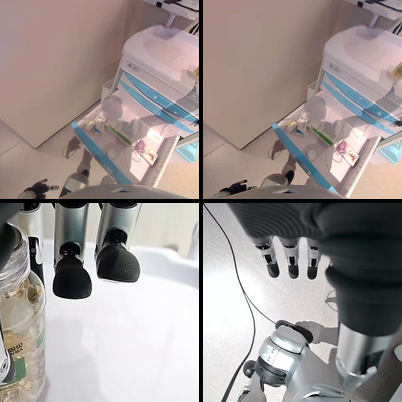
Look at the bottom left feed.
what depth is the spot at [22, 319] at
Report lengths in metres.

0.10 m

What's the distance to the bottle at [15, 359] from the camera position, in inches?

4 in

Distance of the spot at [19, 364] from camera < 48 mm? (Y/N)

N

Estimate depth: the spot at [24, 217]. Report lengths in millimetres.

115 mm

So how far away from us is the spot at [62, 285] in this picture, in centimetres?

11 cm

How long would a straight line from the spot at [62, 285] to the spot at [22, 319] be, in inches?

1 in

